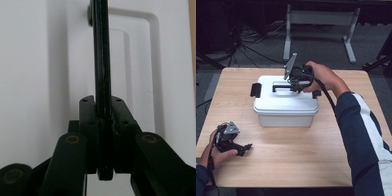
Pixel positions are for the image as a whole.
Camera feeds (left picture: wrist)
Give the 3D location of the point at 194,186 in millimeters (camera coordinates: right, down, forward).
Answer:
(27, 25, 52)

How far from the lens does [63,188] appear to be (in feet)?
0.164

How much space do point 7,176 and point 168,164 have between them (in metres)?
0.053

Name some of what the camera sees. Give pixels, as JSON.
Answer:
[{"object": "handle", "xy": [101, 61]}, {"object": "white lid", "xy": [14, 81]}]

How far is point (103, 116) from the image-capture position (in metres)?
0.090

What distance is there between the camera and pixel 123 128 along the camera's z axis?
3.12 inches

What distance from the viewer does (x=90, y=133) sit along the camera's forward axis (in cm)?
7.9

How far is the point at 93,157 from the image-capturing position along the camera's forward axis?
3.05 inches

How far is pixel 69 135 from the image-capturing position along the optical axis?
0.245 feet

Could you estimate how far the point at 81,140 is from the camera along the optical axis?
0.072 meters

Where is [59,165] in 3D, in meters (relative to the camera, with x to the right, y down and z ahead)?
(-0.013, 0.023, 0.059)

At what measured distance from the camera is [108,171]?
8.7cm
